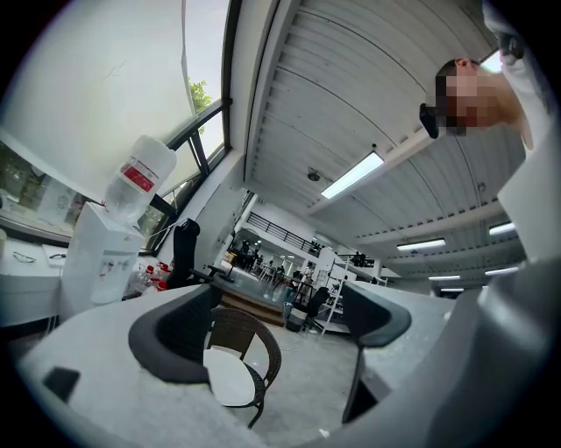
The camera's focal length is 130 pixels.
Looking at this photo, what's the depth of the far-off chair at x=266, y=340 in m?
0.69
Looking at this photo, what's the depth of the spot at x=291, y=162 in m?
2.43
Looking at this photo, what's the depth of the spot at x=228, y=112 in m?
1.48
